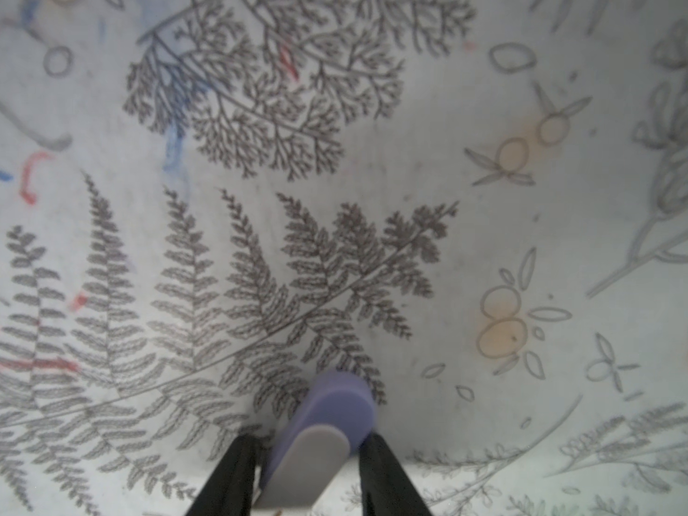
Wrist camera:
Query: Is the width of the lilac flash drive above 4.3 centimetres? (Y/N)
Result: N.
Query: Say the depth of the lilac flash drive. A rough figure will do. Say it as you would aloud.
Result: Nine centimetres.
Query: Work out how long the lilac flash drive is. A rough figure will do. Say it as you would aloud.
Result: Five centimetres.
